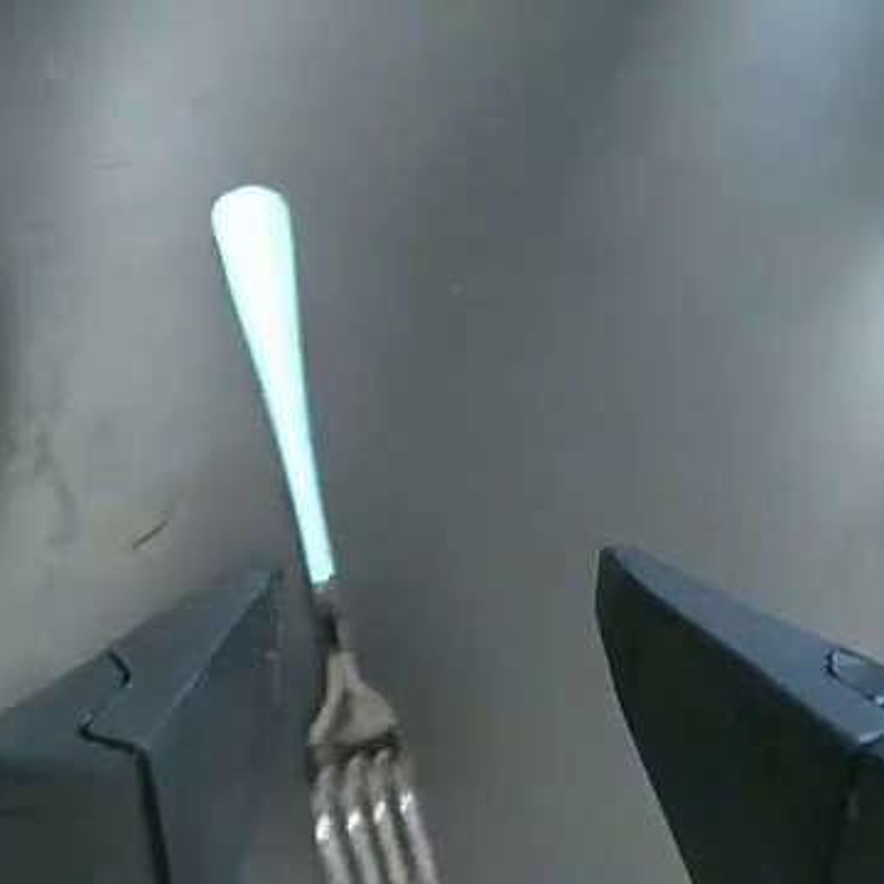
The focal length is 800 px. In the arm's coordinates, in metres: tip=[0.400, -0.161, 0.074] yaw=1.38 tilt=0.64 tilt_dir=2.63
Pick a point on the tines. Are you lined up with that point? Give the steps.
Tines: pixel (364, 787)
Where the gripper would land, going straight down: (337, 617)
Error right in the picture ≈ 0.007 m
Error up in the picture ≈ -0.037 m
Picture right, in the arm's axes = (cos(yaw), sin(yaw)) = (cos(1.38), sin(1.38)) = (0.190, 0.982)
Picture up, in the arm's axes = (-sin(yaw), cos(yaw)) = (-0.982, 0.190)
Move = error right * picture right + error up * picture up = 0.007 * (0.190, 0.982) + (-0.037) * (-0.982, 0.190) = (0.038, 0.000) m
Goal = tip + move = (0.400, -0.161) + (0.038, 0.000) = (0.438, -0.161) m
Length of the move = sqrt(0.038^2 + 0.000^2) = 0.038 m
Lined up (within 0.02 m)? 0.038 >= 0.02, so no
